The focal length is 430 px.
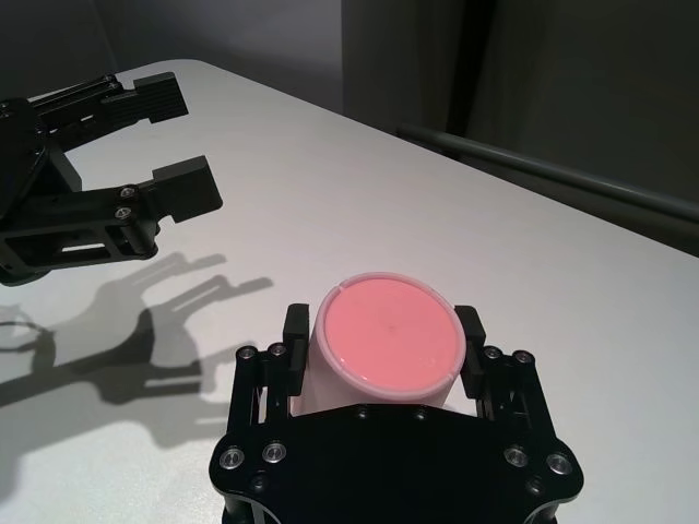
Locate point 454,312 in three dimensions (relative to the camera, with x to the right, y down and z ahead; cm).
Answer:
(3.8, 1.7, 15.9)

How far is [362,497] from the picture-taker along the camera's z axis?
0.10 meters

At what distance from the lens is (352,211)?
0.34 metres

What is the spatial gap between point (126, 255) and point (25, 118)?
0.261 feet

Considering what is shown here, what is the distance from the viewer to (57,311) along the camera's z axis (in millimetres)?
265

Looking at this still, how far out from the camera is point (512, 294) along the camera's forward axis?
0.916ft

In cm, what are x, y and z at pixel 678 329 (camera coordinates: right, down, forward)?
(19.9, 3.8, 25.9)

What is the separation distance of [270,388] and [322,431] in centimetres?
2.8

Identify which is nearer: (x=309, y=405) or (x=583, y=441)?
(x=309, y=405)

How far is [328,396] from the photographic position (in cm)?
15.1

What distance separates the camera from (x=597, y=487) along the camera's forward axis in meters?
0.19

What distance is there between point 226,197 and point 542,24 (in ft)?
2.00

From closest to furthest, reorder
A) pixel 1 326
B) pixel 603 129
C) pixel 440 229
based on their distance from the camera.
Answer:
pixel 1 326 < pixel 440 229 < pixel 603 129

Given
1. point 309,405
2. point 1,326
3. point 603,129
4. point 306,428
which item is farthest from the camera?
point 603,129

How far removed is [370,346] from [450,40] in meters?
0.75

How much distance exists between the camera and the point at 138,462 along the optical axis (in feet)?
0.66

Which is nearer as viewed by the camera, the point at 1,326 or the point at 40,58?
the point at 1,326

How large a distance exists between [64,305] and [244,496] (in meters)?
0.23

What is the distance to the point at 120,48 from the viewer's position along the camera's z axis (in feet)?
2.52

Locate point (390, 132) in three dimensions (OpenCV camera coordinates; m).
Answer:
(0.061, -0.213, 0.684)

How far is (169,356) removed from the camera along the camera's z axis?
0.24 m

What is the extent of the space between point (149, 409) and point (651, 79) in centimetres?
77.5

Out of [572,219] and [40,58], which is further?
[40,58]
